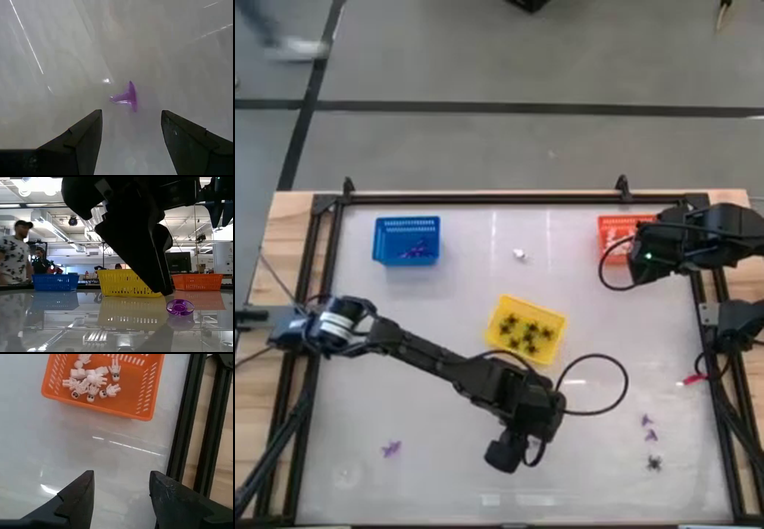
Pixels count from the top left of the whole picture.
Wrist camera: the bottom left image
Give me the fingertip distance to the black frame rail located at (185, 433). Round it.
approximately 24 cm

